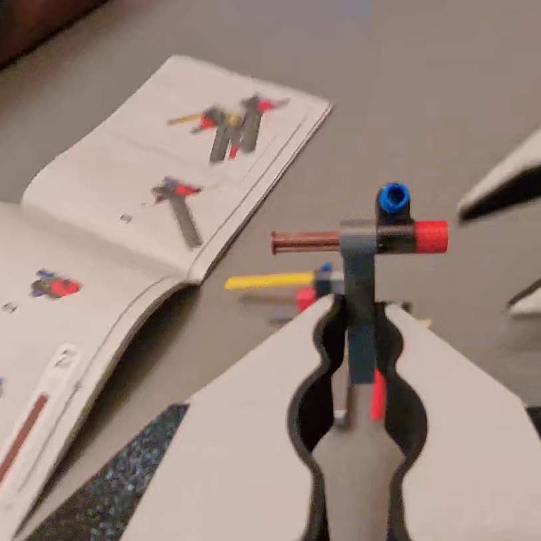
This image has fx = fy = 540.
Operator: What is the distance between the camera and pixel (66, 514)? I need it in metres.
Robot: Pixel (66, 514) sits about 0.077 metres away.
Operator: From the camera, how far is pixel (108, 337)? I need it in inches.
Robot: 8.7 inches or so.
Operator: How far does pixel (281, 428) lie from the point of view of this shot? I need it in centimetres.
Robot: Roughly 8.8 centimetres.
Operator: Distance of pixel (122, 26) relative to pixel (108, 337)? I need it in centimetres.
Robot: The distance is about 24.2 centimetres.
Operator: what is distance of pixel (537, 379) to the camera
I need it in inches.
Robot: About 8.2 inches.
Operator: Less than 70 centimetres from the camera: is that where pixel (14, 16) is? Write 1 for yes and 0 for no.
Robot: 1
